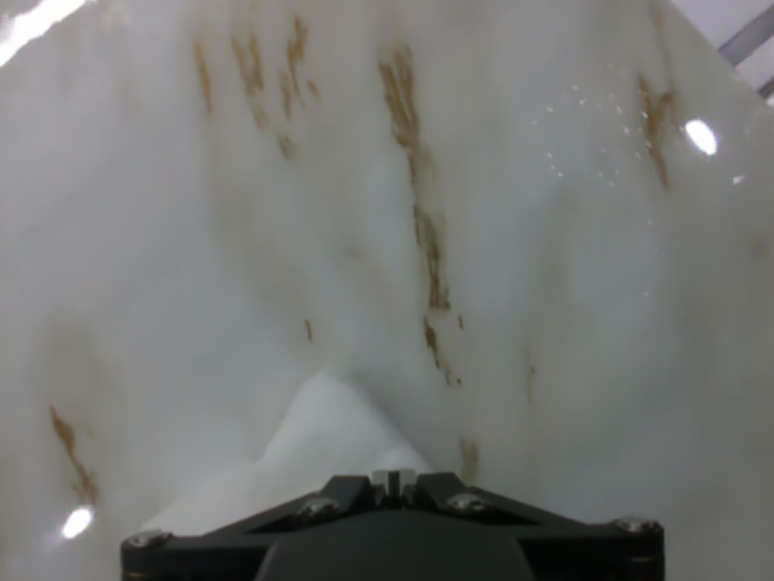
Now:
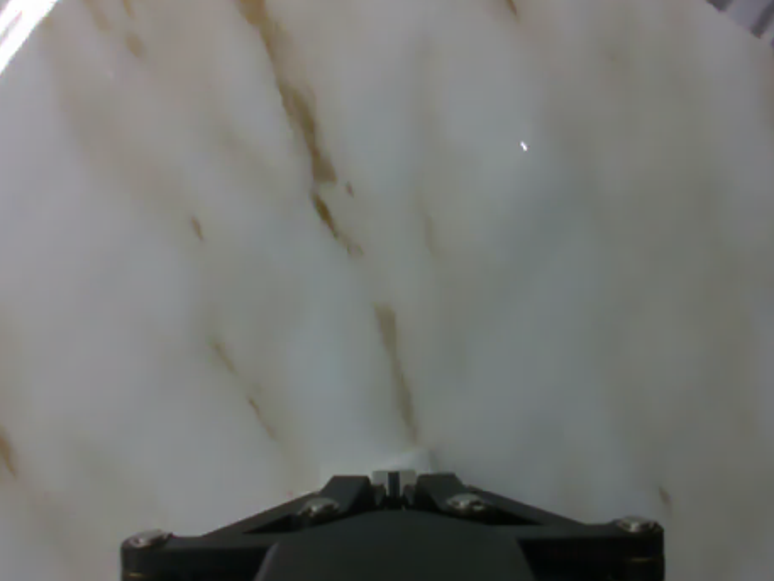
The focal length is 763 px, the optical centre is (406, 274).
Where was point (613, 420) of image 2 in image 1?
[626, 495]
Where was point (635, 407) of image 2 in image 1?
[651, 489]
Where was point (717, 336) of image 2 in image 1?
[753, 445]
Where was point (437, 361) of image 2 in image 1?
[474, 390]
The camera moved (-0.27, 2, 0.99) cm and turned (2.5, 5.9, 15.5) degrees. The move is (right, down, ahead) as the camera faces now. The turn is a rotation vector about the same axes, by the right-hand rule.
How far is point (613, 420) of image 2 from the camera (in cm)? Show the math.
Match in image 1: (626, 495)
Lens distortion: small
Corrected for the turn = (626, 495) rotated by (-2.5, -5.9, -15.5) degrees = (600, 469)
Disparity in y = 469 − 420 = 49 px
Pixels from centre = 469 − 274 = 195 px
Depth = (focal length × move down − pixels from centre × move ahead) / disparity = (763 × 2 − 195 × 0.99) / 49 = (1526 − 193.05) / 49 = 1332.95 / 49 = 27.2 cm
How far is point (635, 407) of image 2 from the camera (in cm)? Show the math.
Match in image 1: (651, 489)
Lens distortion: small
Corrected for the turn = (651, 489) rotated by (-2.5, -5.9, -15.5) degrees = (621, 456)
Disparity in y = 456 − 407 = 49 px
Pixels from centre = 456 − 274 = 182 px
Depth = (focal length × move down − pixels from centre × move ahead) / disparity = (763 × 2 − 182 × 0.99) / 49 = (1526 − 180.18) / 49 = 1345.82 / 49 = 27.5 cm
